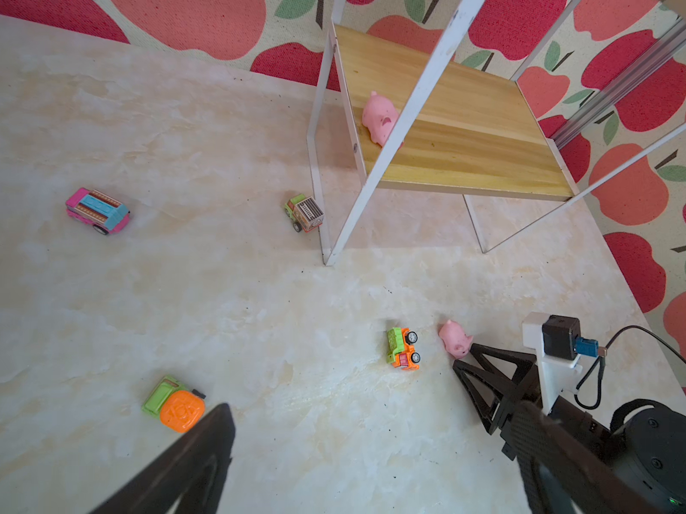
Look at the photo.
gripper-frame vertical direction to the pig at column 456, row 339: down
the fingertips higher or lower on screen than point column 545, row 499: higher
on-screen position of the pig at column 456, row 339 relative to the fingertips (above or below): above
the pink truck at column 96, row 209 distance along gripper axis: 0.200 m
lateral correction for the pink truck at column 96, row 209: left
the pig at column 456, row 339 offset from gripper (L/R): right by 0.113 m
